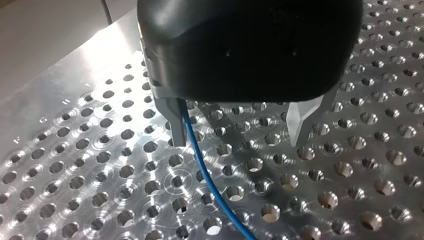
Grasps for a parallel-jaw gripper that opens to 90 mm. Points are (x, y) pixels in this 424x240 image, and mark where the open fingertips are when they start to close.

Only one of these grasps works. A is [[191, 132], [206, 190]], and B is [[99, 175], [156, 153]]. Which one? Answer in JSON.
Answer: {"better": "A", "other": "misses"}

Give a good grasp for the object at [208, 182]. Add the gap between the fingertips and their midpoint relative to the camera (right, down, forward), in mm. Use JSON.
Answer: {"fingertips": [[196, 129], [203, 193]], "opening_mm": 42, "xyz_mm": [-9, 16, 166]}

